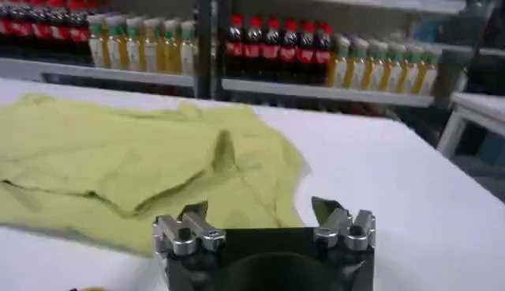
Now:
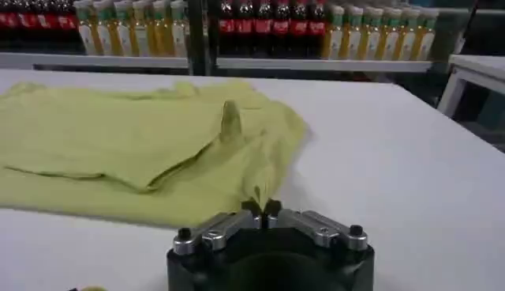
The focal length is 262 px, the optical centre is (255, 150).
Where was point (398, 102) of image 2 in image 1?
[400, 141]
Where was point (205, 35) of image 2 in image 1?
[213, 56]
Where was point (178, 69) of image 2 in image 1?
[183, 87]
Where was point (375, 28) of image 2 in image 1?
[380, 62]
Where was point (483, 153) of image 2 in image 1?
[487, 205]
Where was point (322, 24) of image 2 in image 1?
[328, 54]
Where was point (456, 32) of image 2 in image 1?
[458, 70]
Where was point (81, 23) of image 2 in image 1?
[92, 36]
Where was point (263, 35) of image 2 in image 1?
[269, 60]
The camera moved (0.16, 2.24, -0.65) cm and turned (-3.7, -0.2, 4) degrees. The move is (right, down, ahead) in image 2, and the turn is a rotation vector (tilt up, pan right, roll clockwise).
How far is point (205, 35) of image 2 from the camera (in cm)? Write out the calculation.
In image 1: (213, 56)
Lens distortion: small
With the camera's turn undone = (213, 56) rotated by (3.7, 0.2, -4) degrees = (206, 40)
Parallax in y = 40 − 35 = 5 px, too small to triangulate
Depth ≈ 94.1 cm
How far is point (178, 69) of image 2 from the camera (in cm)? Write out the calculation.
In image 1: (183, 87)
Lens distortion: small
With the camera's turn undone = (183, 87) rotated by (3.7, 0.2, -4) degrees = (178, 74)
Parallax in y = 74 − 69 = 5 px, too small to triangulate
Depth ≈ 122.4 cm
